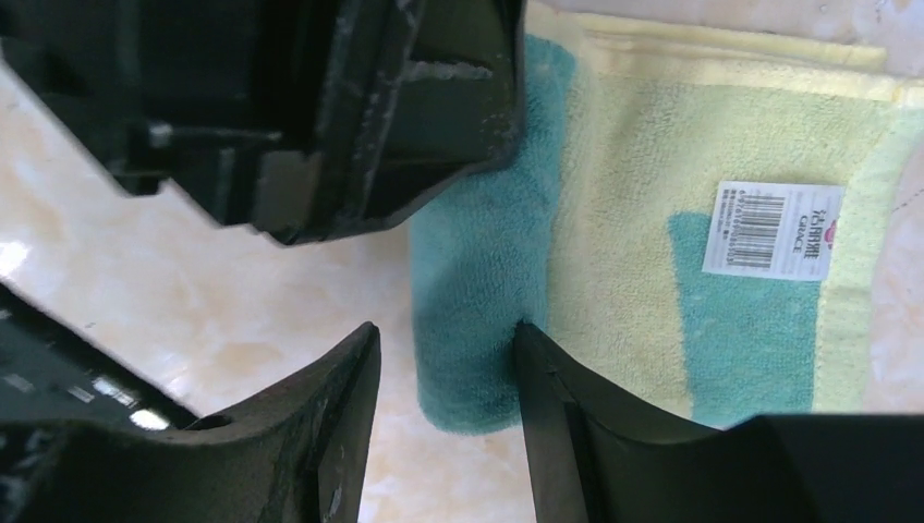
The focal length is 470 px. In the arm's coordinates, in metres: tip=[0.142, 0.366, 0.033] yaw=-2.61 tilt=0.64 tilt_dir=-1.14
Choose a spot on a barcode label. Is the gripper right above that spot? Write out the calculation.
Barcode label: at (775, 218)
Where the gripper would land: (449, 329)
Gap right in the image ≈ 0.102 m
Gap up in the image ≈ 0.035 m
Image right, in the arm's axes = (cos(yaw), sin(yaw)) = (cos(-2.61), sin(-2.61)) = (-0.862, -0.507)
Image up, in the arm's axes = (-sin(yaw), cos(yaw)) = (0.507, -0.862)
Move = gap right × image right + gap up × image up = 0.102 × (-0.862, -0.507) + 0.035 × (0.507, -0.862) = (-0.070, -0.082) m
Goal = tip + move = (0.142, 0.366) + (-0.070, -0.082) = (0.072, 0.284) m
Length of the move = √((-0.070)² + (-0.082)²) = 0.108 m
Lined up (within 0.02 m)? 0.108 ≥ 0.02, so no
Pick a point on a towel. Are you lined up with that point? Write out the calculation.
Towel: at (559, 244)
Where the gripper would land: (449, 329)
Gap right in the image ≈ 0.036 m
Gap up in the image ≈ 0.025 m
Image right, in the arm's axes = (cos(yaw), sin(yaw)) = (cos(-2.61), sin(-2.61)) = (-0.862, -0.507)
Image up, in the arm's axes = (-sin(yaw), cos(yaw)) = (0.507, -0.862)
Move = gap right × image right + gap up × image up = 0.036 × (-0.862, -0.507) + 0.025 × (0.507, -0.862) = (-0.018, -0.040) m
Goal = tip + move = (0.142, 0.366) + (-0.018, -0.040) = (0.124, 0.326) m
Length of the move = √((-0.018)² + (-0.040)²) = 0.044 m
Lined up (within 0.02 m)? 0.044 ≥ 0.02, so no
